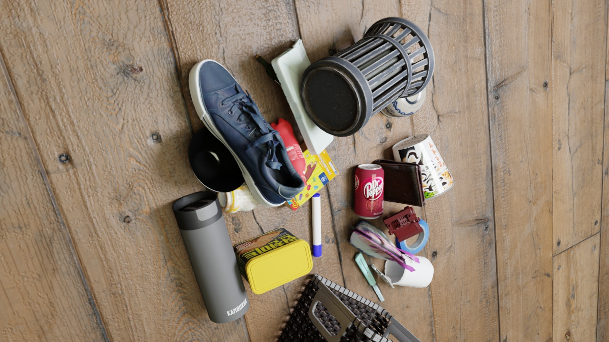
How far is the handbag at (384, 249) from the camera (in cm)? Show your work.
Opposite edges: (352, 229), (415, 269)
Real size parallel to the image plane ≈ 16.3 cm
Apparent size = √((415 − 352)² + (269 − 229)²) = 75 px
Focal length ≈ 440 px
Distance from the camera = focal length × real size ÷ apparent size = 440 × 16.3 ÷ 75 = 95.6 cm
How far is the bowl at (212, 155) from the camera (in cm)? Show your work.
Opposite edges: (194, 133), (232, 190)
Real size parallel to the image plane ≈ 12.6 cm
Apparent size = √((232 − 194)² + (190 − 133)²) = 69 px
Distance from the camera = focal length × real size ÷ apparent size = 440 × 12.6 ÷ 69 = 80.3 cm
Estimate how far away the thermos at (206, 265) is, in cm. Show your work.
Opposite edges: (191, 193), (234, 320)
Real size parallel to the image plane ≈ 25.3 cm
Apparent size = √((234 − 191)² + (320 − 193)²) = 134 px
Distance from the camera = focal length × real size ÷ apparent size = 440 × 25.3 ÷ 134 = 83.1 cm
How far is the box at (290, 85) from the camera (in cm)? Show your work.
Opposite edges: (285, 51), (324, 149)
Real size parallel to the image plane ≈ 20.3 cm
Apparent size = √((324 − 285)² + (149 − 51)²) = 105 px
Distance from the camera = focal length × real size ÷ apparent size = 440 × 20.3 ÷ 105 = 85.1 cm
